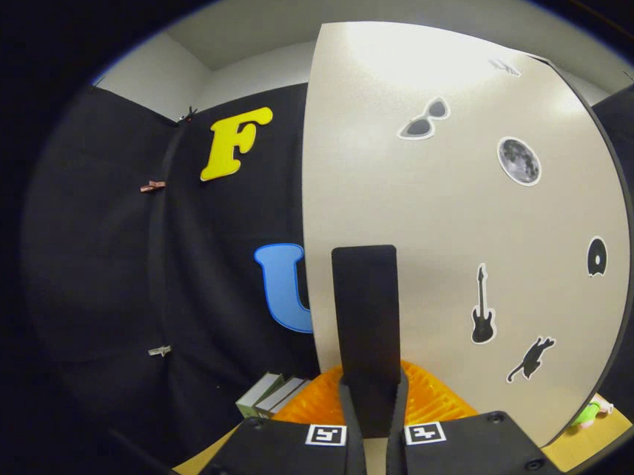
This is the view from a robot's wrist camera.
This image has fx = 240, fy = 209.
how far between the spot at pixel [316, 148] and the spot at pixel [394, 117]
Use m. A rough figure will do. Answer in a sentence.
The actual distance between the spot at pixel [316, 148] and the spot at pixel [394, 117] is close to 0.07 meters.

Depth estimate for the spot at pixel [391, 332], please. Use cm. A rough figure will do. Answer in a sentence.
The spot at pixel [391, 332] sits 11 centimeters from the camera.

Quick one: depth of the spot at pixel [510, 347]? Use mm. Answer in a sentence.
The spot at pixel [510, 347] appears at a camera distance of 134 millimeters.

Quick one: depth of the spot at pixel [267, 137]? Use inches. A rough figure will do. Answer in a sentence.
From the lens, the spot at pixel [267, 137] is about 28 inches away.

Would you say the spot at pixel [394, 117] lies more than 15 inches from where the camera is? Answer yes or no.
no

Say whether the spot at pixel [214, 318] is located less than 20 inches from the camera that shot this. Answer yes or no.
no

